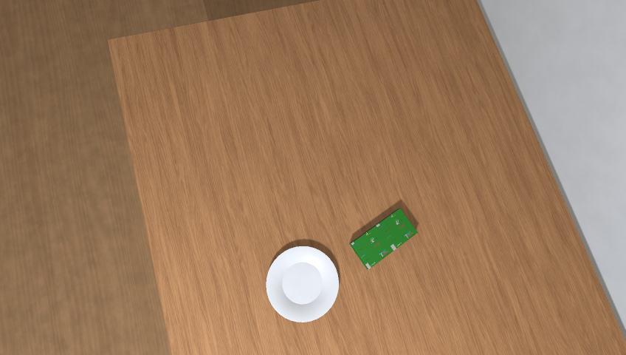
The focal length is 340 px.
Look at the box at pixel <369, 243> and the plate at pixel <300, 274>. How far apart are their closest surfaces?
0.06 m

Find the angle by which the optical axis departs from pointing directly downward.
14°

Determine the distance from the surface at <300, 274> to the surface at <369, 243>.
0.16 m

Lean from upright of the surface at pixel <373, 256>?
90°

